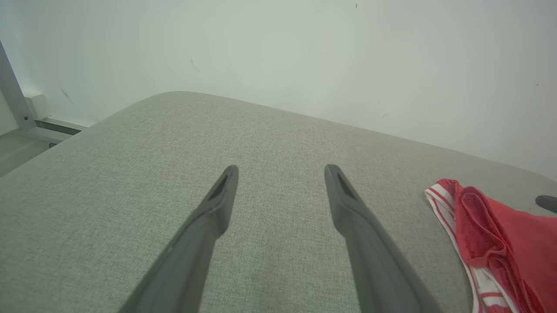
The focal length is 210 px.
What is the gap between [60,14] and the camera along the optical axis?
53.0cm

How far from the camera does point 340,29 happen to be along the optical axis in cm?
52.3

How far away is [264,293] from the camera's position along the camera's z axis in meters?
0.165

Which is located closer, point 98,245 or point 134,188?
point 98,245

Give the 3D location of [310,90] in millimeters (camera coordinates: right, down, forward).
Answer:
(92, -218, 606)

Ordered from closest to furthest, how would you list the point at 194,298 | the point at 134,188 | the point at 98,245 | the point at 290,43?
the point at 194,298
the point at 98,245
the point at 134,188
the point at 290,43

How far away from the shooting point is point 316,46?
0.548m

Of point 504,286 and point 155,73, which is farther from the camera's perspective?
point 155,73

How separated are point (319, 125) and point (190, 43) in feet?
1.414

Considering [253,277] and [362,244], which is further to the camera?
[253,277]

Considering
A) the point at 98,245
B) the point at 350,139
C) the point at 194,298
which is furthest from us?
the point at 350,139

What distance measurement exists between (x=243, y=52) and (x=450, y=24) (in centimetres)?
53.1

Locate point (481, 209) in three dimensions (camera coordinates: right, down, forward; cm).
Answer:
(22.0, 4.8, 22.0)

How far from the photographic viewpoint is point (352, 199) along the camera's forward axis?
84 millimetres

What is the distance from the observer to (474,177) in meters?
0.366

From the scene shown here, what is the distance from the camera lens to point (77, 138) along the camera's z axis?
285 mm

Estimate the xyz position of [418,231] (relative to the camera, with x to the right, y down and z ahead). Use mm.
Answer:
(158, 75, 234)

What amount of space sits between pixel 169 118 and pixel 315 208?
0.277m

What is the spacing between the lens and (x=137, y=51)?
57.4cm

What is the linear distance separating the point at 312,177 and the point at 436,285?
166 mm

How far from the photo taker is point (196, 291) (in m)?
0.063

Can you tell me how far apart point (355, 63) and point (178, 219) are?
57.5cm

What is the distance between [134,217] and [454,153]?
1.960 feet
